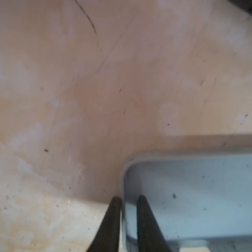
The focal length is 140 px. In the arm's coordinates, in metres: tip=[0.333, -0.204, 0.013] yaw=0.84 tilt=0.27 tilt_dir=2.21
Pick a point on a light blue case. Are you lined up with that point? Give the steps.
Light blue case: at (229, 196)
Where the gripper would land: (126, 203)
Gap right in the image: about 0.072 m
Gap up in the image: about 0.002 m
Image right, in the arm's axes = (cos(yaw), sin(yaw)) = (cos(0.84), sin(0.84)) = (0.667, 0.745)
Image up, in the arm's axes = (-sin(yaw), cos(yaw)) = (-0.745, 0.667)
Move = gap right * image right + gap up * image up = 0.072 * (0.667, 0.745) + 0.002 * (-0.745, 0.667) = (0.047, 0.055) m
New position = tip + move = (0.333, -0.204) + (0.047, 0.055) = (0.380, -0.149) m
Distance to move = sqrt(0.047^2 + 0.055^2) = 0.072 m
Lined up (within 0.02 m)? 0.072 >= 0.02, so no
